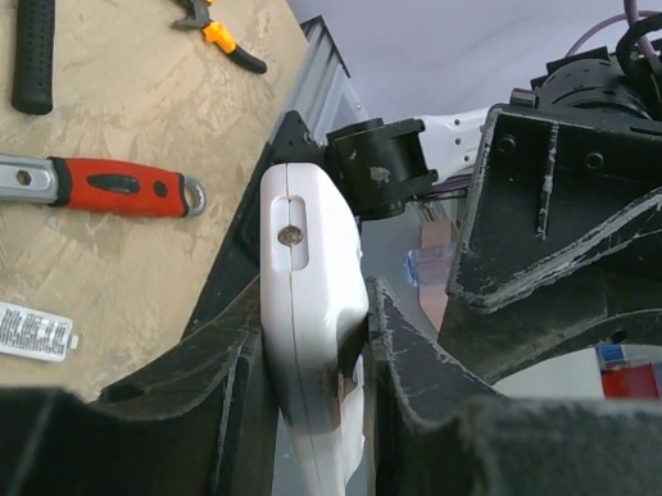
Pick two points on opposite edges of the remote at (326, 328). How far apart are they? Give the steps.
Physical size ≈ 2.1 cm
Edge pixels: (263, 331), (366, 327)
Apparent size = √((366 − 263)² + (331 − 327)²) = 103 px
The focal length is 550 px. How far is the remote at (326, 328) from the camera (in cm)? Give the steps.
Depth = focal length × physical size ÷ apparent size = 550 × 2.1 ÷ 103 = 11.2 cm
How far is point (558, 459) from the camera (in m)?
0.035
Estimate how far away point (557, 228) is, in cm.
17.3
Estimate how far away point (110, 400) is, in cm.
7.1
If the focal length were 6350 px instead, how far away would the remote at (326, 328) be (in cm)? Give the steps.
Depth = focal length × physical size ÷ apparent size = 6350 × 2.1 ÷ 103 = 129.5 cm
